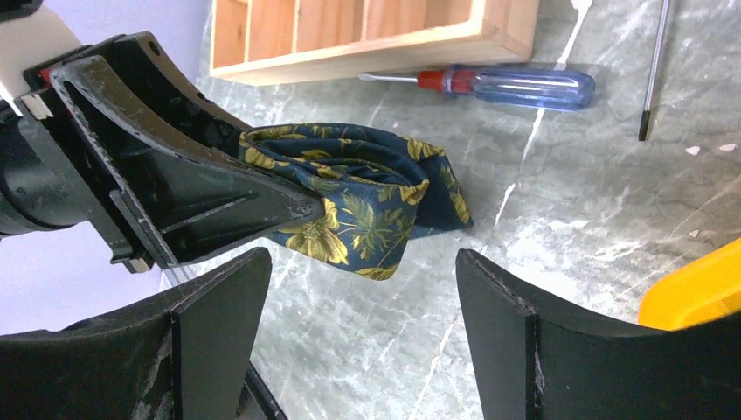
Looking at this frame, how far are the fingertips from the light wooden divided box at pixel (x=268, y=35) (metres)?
0.269 m
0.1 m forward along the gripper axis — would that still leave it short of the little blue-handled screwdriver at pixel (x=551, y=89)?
No
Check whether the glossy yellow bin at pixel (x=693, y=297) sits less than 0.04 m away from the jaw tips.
No
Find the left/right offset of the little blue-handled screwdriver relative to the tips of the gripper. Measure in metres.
Right by 0.091 m
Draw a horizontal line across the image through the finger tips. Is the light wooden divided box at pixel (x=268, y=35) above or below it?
Above
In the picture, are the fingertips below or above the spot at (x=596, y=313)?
Above
